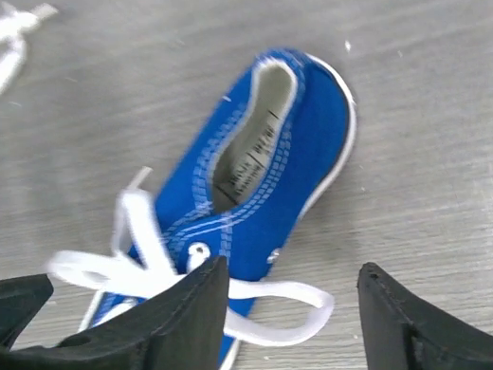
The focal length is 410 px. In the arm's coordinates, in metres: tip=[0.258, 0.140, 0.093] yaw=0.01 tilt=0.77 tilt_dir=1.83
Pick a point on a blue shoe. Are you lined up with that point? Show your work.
Blue shoe: at (263, 161)
Going straight down, the gripper lands at: (329, 235)
Offset right in the picture ~ -0.018 m
Offset up in the picture ~ 0.039 m
Picture right, in the arm's axes = (cos(yaw), sin(yaw)) = (cos(0.01), sin(0.01)) = (1.000, 0.010)
Picture up, in the arm's axes = (-sin(yaw), cos(yaw)) = (-0.010, 1.000)
Move = offset right * picture right + offset up * picture up = -0.018 * (1.000, 0.010) + 0.039 * (-0.010, 1.000) = (-0.018, 0.039) m
Target = tip + move = (0.258, 0.140) + (-0.018, 0.039) = (0.240, 0.179) m
Distance to move = sqrt((-0.018)**2 + 0.039**2) = 0.043 m
Lined up (within 0.02 m)? 0.043 >= 0.02, so no
